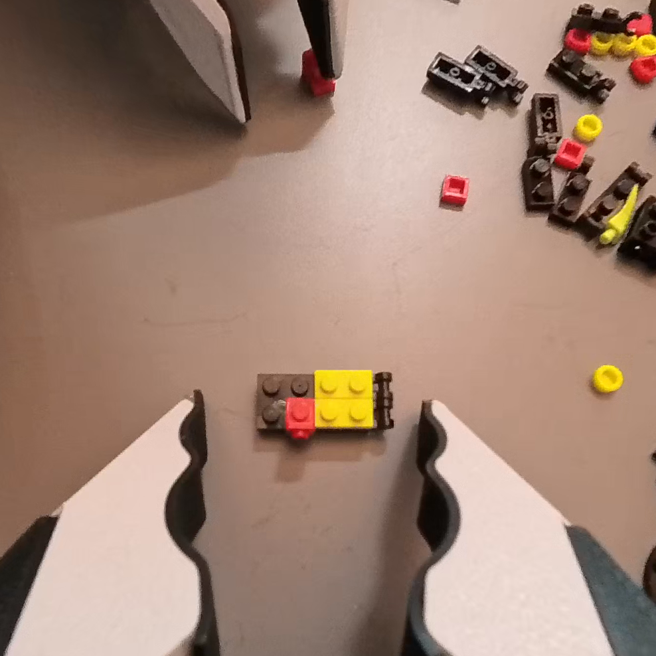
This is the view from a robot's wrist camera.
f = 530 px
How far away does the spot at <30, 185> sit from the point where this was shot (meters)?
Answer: 0.177 meters.
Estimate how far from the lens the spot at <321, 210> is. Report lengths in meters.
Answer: 0.181 meters.
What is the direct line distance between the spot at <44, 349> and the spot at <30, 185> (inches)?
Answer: 2.1 inches.
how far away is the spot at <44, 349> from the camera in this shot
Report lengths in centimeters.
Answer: 15.7 centimeters.
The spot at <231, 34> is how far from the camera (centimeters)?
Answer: 16.8 centimeters.
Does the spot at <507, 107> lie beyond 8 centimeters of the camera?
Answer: Yes.
